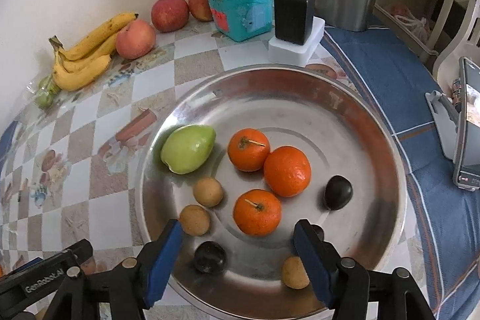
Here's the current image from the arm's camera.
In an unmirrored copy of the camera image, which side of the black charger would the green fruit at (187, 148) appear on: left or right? Left.
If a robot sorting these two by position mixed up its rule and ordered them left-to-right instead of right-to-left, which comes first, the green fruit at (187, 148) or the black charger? The green fruit.
